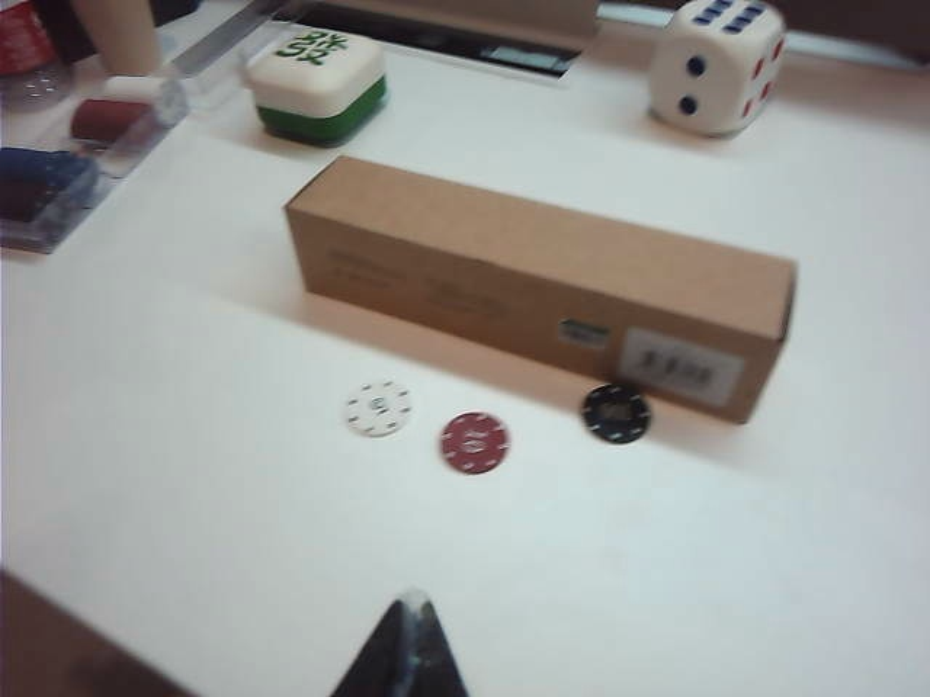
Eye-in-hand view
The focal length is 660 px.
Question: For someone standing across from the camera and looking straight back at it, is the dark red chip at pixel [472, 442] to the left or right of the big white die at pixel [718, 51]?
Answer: right

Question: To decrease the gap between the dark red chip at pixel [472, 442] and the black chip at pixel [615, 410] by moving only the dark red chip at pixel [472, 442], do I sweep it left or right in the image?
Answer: right

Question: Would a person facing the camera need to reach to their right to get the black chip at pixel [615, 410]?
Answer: no

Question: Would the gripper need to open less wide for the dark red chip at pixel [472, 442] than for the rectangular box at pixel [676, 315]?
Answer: yes

